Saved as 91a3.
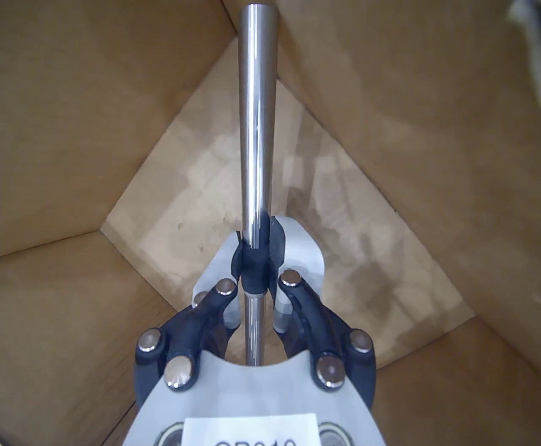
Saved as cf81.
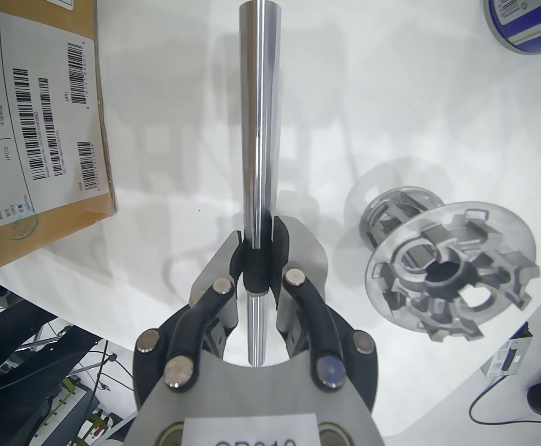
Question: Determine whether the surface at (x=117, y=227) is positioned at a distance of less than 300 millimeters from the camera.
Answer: yes

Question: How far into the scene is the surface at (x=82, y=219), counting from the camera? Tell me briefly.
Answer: Looks like 155 millimeters.

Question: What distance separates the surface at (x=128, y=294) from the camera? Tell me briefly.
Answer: Depth: 222 millimeters.

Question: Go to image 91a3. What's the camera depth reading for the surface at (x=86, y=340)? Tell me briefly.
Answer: 144 millimeters, roughly.

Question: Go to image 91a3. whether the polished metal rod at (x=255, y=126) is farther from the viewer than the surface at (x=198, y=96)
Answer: no

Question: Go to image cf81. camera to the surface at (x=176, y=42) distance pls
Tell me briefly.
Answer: About 112 millimeters from the camera.

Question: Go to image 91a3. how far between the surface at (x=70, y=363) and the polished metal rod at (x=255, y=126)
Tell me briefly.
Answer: Roughly 187 millimeters.

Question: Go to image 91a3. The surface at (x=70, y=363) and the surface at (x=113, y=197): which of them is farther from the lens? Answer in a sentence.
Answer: The surface at (x=113, y=197) is further.

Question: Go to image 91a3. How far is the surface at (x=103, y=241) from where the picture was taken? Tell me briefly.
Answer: 204 millimeters.

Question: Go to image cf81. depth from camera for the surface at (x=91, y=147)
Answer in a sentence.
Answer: It's roughly 150 millimeters from the lens.

